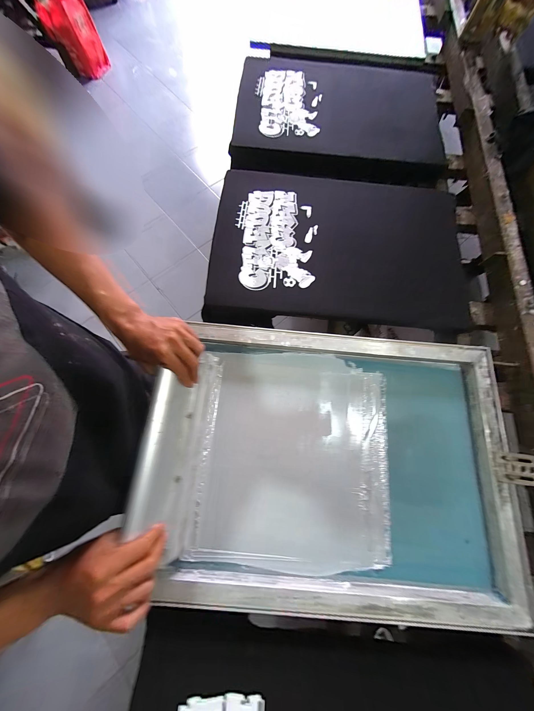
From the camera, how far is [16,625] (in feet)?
0.806

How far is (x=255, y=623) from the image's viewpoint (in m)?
0.408

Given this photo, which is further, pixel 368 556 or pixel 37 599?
pixel 368 556

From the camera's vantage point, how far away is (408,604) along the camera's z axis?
0.360 metres

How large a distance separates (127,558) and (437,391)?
1.893ft

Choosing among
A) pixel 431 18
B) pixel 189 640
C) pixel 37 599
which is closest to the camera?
pixel 37 599

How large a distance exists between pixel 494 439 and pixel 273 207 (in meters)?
0.695

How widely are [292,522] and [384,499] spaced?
0.576 feet

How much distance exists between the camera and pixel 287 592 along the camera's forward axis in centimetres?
35.8

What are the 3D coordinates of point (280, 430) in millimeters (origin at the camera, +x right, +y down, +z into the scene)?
(25, 144, 433)

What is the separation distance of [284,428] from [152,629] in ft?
1.245

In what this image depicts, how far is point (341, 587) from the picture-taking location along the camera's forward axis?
37.3 cm

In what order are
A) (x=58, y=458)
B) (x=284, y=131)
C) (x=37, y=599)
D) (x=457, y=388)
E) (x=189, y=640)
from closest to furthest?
1. (x=58, y=458)
2. (x=37, y=599)
3. (x=189, y=640)
4. (x=457, y=388)
5. (x=284, y=131)

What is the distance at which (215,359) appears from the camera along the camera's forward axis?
1.472 ft

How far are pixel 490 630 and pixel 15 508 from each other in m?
0.654

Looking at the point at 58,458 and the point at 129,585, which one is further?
the point at 129,585

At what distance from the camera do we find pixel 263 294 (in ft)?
1.695

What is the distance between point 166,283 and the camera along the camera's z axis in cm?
202.7

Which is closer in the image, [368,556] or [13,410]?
[13,410]

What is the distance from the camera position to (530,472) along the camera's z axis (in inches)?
16.39

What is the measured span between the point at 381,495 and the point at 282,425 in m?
0.221

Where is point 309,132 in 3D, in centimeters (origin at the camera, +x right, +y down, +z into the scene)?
(12.6, -66.4, 67.5)

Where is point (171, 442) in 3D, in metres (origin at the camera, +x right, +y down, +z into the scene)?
(-0.146, 0.134, 0.349)
